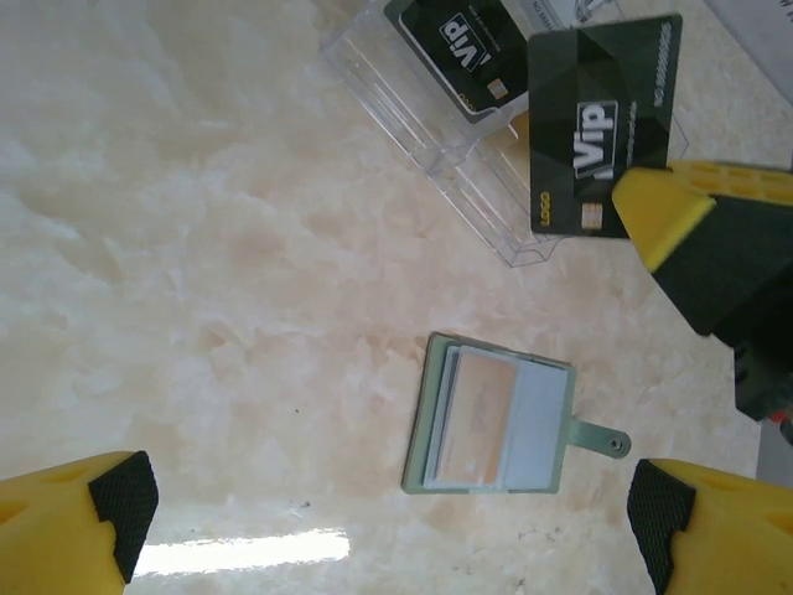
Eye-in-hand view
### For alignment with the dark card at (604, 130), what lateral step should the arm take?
86 millimetres to the right

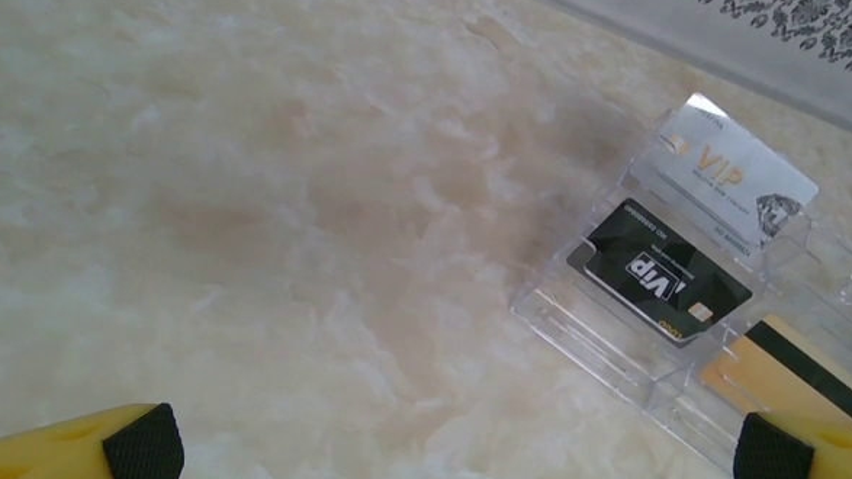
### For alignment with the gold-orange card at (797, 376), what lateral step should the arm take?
187 millimetres to the right

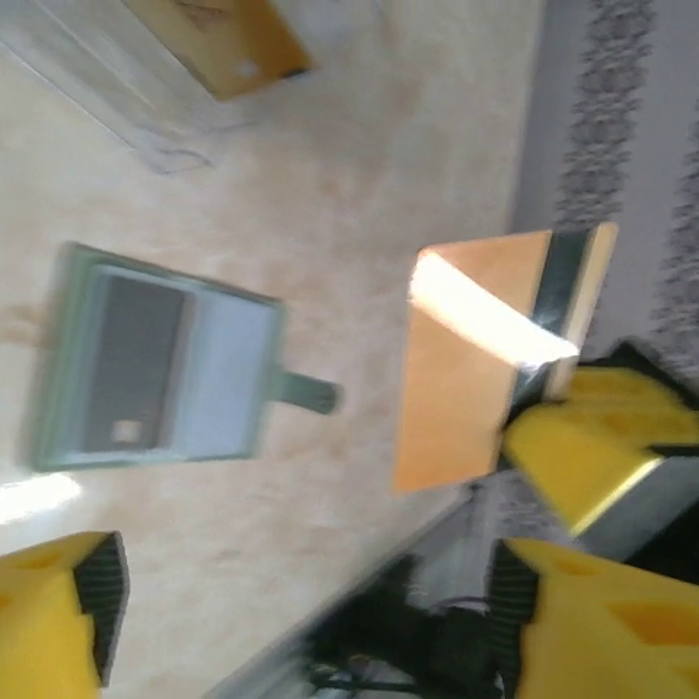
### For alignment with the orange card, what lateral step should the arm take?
45 millimetres to the right

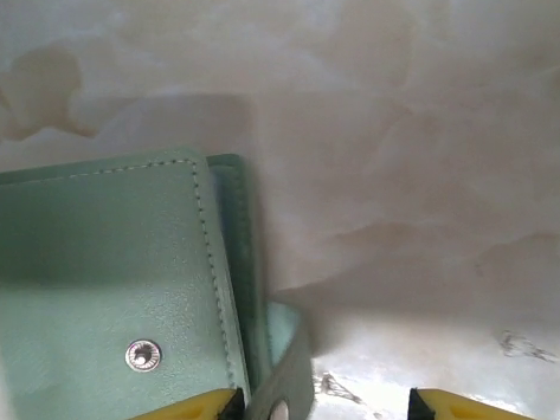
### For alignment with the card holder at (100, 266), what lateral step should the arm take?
55 millimetres to the left

